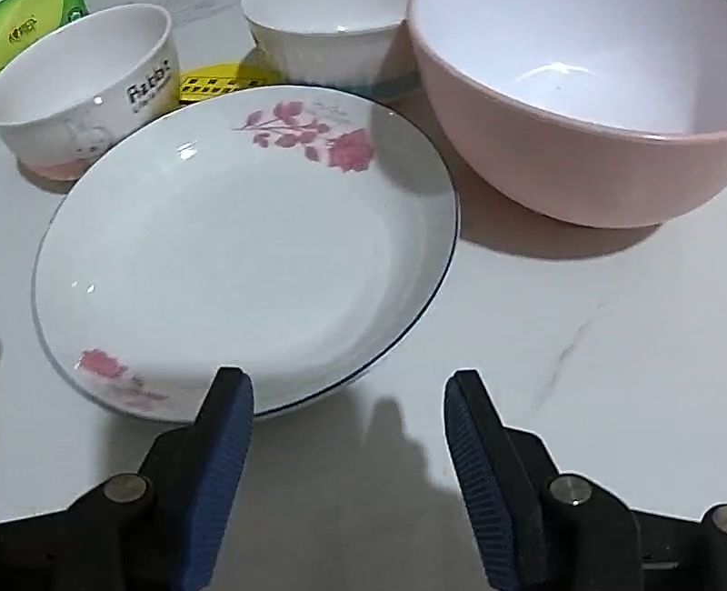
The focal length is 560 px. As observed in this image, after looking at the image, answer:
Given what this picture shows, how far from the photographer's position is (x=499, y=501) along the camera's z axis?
82mm

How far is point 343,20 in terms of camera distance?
30.5cm

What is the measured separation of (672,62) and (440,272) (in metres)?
0.16

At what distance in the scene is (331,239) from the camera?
0.765 feet

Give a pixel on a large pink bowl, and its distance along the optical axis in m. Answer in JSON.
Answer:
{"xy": [597, 86], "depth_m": 0.248}

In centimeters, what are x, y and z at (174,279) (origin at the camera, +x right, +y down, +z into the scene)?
(-8.1, -0.6, 23.0)

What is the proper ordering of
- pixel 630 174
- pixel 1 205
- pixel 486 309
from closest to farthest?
pixel 630 174, pixel 486 309, pixel 1 205

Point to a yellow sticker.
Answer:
[220, 82]

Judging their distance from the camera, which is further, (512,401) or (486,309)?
(486,309)

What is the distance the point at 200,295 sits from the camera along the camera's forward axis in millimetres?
223

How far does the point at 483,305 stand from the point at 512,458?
123 millimetres

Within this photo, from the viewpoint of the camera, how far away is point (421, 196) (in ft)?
0.71

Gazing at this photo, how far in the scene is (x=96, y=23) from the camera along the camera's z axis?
11.01 inches

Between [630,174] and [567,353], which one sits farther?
[567,353]

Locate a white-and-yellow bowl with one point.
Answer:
[338, 23]

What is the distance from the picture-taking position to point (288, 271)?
0.743ft

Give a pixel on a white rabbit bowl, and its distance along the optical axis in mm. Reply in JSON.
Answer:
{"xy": [84, 105], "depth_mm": 217}

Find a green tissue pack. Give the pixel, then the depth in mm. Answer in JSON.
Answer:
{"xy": [11, 36], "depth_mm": 356}

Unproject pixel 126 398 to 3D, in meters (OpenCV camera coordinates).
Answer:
(-0.079, 0.036, 0.174)

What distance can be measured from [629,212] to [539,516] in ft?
0.41

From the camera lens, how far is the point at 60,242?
21.3 centimetres

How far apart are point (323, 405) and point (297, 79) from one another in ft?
0.51
